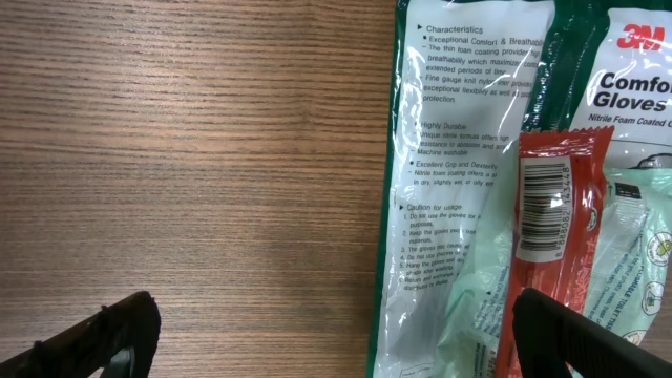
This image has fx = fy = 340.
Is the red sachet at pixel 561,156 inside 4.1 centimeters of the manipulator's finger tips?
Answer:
No.
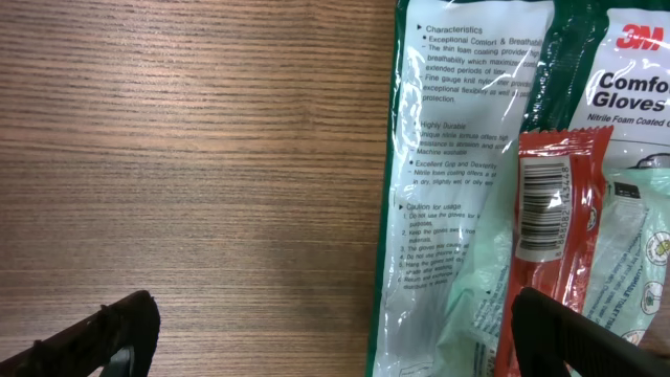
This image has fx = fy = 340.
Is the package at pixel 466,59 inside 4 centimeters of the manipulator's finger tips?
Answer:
No.
